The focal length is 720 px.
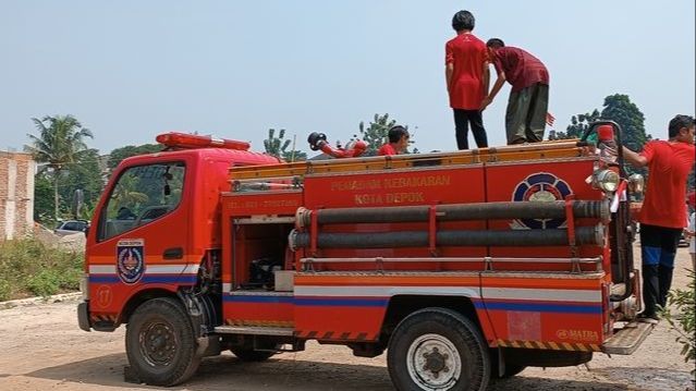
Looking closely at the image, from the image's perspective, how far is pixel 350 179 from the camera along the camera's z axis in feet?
21.3

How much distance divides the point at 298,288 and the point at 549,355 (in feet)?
7.32

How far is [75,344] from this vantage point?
10.5m

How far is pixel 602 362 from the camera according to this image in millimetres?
8070

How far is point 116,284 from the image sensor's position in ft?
25.1

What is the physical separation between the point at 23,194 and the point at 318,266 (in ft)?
83.2

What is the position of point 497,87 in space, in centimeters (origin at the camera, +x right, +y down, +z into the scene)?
(150, -108, 723)

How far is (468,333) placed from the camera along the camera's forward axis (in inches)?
226

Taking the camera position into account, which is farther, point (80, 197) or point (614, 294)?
point (80, 197)

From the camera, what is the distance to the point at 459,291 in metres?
5.80

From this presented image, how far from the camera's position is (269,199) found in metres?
6.97

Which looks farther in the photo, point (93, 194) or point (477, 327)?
point (93, 194)

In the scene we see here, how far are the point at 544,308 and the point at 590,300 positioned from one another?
0.36m

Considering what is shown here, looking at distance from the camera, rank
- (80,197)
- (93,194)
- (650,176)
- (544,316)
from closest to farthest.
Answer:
(544,316)
(650,176)
(80,197)
(93,194)

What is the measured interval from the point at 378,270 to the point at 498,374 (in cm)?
131

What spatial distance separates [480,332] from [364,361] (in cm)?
310

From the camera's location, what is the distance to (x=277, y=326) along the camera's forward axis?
22.7 ft

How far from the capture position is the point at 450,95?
24.2ft

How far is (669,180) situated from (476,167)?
6.45ft

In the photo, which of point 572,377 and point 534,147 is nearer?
point 534,147

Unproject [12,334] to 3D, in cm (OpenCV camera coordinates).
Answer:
(-539, 224, 1158)

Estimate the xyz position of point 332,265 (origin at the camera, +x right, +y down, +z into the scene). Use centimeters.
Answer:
(-14, 63, 647)

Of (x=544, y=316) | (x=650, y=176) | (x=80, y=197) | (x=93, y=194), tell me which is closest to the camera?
(x=544, y=316)
